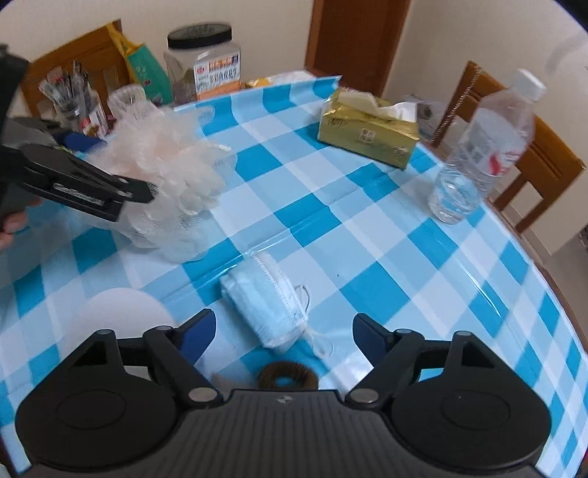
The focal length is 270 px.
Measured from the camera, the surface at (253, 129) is 14.6 in away.
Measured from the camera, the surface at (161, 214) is 8.7 in away.
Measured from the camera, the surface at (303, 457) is 1.5 in away.
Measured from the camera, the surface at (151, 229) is 8.9 in away.
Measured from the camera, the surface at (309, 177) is 13.0 in away.
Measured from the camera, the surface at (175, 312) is 9.2 in away.
